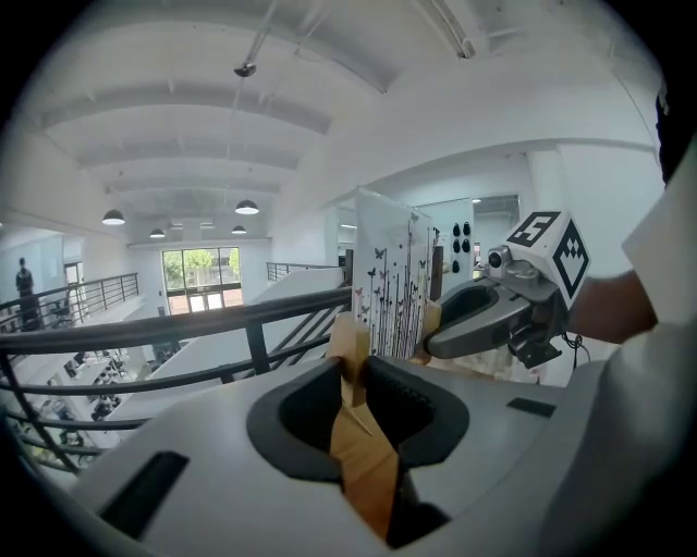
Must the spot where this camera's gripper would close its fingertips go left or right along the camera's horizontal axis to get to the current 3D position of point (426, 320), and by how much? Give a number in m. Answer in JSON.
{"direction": "right", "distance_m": 0.063}

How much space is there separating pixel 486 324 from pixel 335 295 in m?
0.67

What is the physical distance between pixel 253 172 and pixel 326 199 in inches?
105.13

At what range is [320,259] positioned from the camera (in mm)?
3668

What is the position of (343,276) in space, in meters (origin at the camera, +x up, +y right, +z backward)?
(0.002, -0.116, -2.746)

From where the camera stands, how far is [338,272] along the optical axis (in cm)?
261.5

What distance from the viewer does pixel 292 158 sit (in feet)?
11.59

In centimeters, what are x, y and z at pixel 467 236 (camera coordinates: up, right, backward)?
(79.4, 229.4, -279.1)

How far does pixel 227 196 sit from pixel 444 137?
591.9cm

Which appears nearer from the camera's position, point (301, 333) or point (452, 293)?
point (452, 293)

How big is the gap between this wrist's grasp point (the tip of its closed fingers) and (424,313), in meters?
0.07

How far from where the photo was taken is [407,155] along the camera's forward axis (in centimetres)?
155.4

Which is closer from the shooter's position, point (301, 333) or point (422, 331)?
point (422, 331)

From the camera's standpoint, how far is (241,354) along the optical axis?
5.444 feet

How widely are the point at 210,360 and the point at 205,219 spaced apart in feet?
17.15

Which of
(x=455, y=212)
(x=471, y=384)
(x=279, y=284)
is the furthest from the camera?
(x=455, y=212)

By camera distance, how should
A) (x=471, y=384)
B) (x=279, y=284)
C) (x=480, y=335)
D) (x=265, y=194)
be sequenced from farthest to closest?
(x=265, y=194) → (x=279, y=284) → (x=480, y=335) → (x=471, y=384)

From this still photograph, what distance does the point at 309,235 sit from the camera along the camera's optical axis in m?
3.88

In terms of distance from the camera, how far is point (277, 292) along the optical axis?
2.01 m

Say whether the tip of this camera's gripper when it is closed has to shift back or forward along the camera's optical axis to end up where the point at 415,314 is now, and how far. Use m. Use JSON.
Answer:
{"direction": "forward", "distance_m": 0.024}

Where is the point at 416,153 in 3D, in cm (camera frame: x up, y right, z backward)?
(134.1, 71.6, -147.7)

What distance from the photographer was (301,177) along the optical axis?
11.688ft

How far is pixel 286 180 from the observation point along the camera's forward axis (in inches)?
167.99

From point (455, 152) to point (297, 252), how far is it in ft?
13.62

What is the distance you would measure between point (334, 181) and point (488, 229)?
5.74 metres

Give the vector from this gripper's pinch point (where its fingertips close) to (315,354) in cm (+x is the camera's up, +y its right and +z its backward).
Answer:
(-103.5, -50.4, -206.0)

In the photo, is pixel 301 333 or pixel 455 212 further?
pixel 455 212
